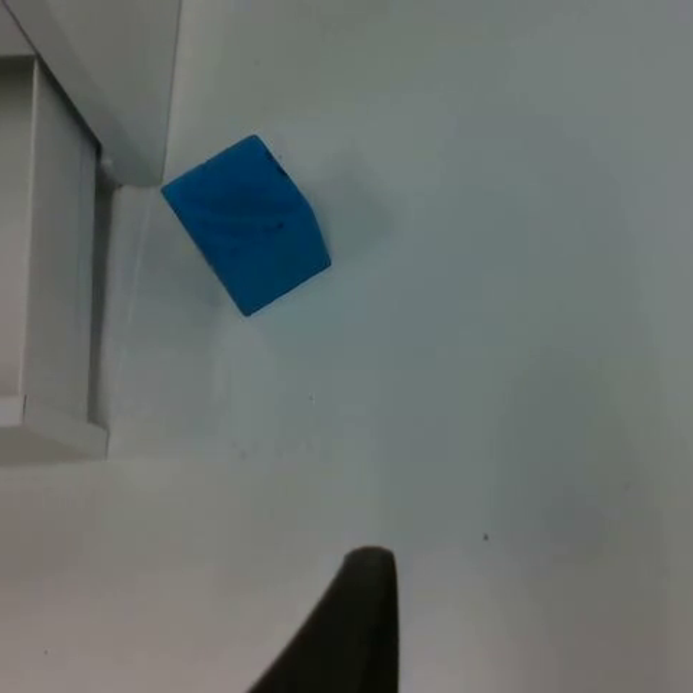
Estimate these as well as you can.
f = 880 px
<question>Sweeping your eyes across from the left edge, would the blue block seen at (238, 205) be seen before or after the midpoint?</question>
<answer>before</answer>
<question>Rotating the image by a half turn, which half holds the drawer seen at (33, 147), right or left?</question>
<answer>right</answer>
